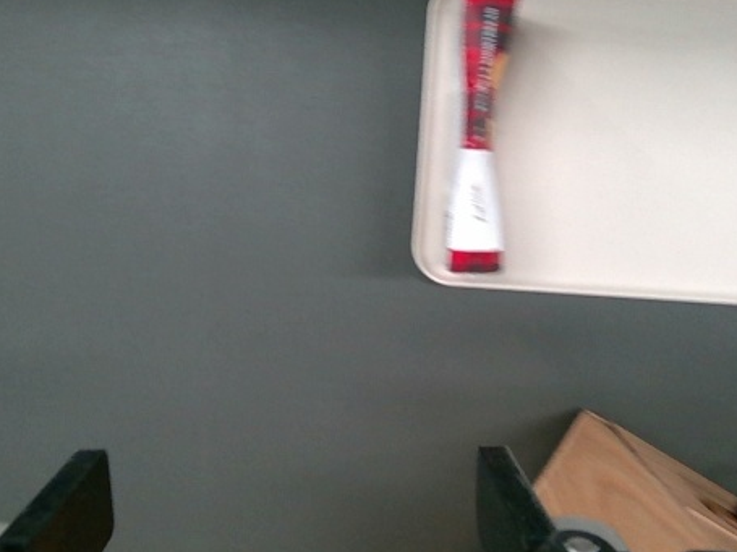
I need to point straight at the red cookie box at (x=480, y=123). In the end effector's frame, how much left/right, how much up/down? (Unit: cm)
It's 11.6cm right and 9.5cm up in the gripper's frame.

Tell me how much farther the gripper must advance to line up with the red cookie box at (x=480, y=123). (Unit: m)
0.299m along the approach axis.

